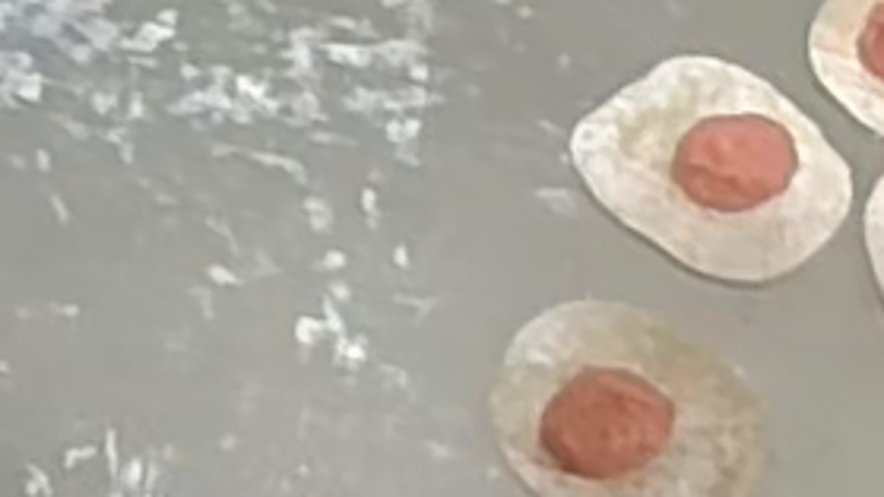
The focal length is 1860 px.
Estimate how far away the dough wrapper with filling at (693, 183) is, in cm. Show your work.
Edge pixels: (615, 91), (809, 262)
Physical span ≈ 8.5 cm
Apparent span = √((809 - 615)² + (262 - 91)²) = 259 px
Depth = focal length × physical span / apparent span = 1860 × 8.5 / 259 = 61.0 cm
